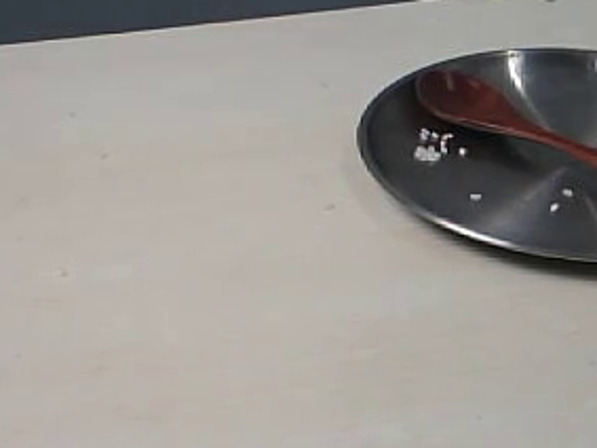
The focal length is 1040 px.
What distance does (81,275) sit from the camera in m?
0.435

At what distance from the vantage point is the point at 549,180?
1.614 ft

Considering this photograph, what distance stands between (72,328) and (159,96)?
206 millimetres

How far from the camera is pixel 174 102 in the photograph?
0.572 meters

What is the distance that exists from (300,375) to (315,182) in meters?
0.138

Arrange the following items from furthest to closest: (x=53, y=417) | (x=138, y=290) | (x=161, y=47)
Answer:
(x=161, y=47) → (x=138, y=290) → (x=53, y=417)

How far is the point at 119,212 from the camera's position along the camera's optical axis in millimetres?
478

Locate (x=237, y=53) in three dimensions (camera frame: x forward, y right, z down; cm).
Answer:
(62.5, -3.7, -10.2)

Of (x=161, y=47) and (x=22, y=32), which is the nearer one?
(x=161, y=47)

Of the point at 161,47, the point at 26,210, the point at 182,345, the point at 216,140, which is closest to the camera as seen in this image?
the point at 182,345

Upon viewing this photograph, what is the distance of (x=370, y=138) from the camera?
509 mm

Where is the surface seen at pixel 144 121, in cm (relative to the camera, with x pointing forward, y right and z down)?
(55.4, -8.3, -5.5)

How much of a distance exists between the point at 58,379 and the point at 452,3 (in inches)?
16.08

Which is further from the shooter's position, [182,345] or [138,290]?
[138,290]

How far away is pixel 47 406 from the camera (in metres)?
0.368

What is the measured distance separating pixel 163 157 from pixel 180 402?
18.2 centimetres

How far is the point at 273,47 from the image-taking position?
63.0 centimetres

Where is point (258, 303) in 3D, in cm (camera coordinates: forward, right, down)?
(42.0, -1.6, 3.2)

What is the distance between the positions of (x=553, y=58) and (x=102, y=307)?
28.9cm

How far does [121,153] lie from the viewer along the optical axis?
525 millimetres

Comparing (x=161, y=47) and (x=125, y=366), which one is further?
(x=161, y=47)

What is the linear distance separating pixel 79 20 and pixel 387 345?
0.520 metres

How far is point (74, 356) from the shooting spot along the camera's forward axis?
0.392 m
